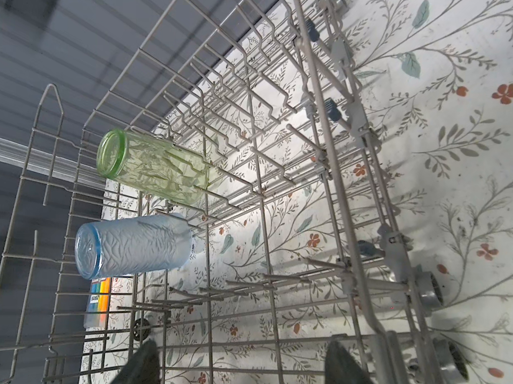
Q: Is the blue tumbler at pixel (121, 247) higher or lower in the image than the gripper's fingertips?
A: The blue tumbler at pixel (121, 247) is higher in the image.
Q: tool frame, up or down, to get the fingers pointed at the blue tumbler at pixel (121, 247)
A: In the end effector's frame, the vertical direction toward the blue tumbler at pixel (121, 247) is down.
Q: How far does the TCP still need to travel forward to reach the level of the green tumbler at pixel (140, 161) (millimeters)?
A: About 274 mm, forward only.
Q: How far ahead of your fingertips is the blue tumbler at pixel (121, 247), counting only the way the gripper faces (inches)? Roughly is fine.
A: Roughly 9 in ahead of the tips.
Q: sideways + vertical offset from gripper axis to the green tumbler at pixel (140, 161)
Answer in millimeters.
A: It's 123 mm to the left and 36 mm down in the gripper's frame.
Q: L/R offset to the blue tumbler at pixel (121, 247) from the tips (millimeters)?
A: I'd say 148 mm to the left.
